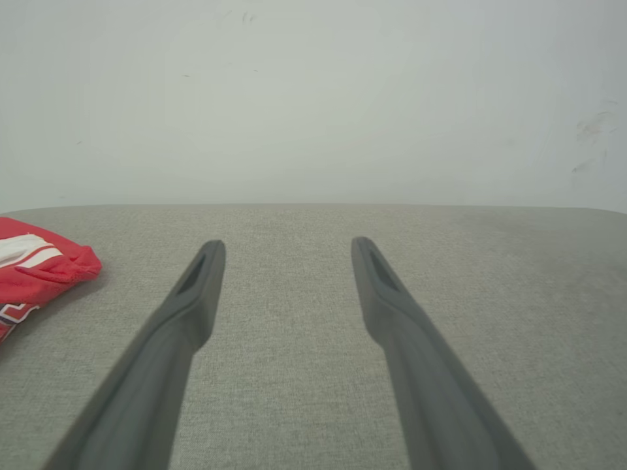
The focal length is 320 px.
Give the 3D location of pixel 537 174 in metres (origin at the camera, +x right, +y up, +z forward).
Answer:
(0.508, 0.138, 0.728)

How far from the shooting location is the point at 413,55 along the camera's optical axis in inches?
22.35

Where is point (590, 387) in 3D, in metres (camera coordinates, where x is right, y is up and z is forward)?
(0.204, -0.113, 0.236)

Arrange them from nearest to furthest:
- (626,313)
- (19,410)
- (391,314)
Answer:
(391,314)
(19,410)
(626,313)

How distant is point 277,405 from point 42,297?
20.3 cm

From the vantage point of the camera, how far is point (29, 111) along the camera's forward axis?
52.3 centimetres

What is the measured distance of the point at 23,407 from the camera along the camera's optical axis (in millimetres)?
191

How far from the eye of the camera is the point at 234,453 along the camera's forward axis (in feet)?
0.606

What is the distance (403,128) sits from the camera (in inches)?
24.85

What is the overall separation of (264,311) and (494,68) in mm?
633

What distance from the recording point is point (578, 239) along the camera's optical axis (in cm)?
43.3

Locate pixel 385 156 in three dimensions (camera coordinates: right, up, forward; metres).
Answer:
(0.146, 0.161, 0.655)

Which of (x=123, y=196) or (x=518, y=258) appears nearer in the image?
(x=518, y=258)

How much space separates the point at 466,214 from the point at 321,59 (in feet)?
1.171

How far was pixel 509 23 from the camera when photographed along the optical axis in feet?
1.846

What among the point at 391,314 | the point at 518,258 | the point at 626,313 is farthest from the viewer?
the point at 518,258

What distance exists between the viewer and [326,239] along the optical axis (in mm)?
383

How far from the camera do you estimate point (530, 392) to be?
0.755 feet

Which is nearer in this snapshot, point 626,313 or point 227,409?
point 227,409

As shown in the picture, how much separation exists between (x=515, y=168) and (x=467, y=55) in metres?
0.278

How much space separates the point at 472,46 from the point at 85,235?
692 mm

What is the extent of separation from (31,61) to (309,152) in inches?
19.51

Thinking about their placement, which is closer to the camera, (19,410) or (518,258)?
(19,410)
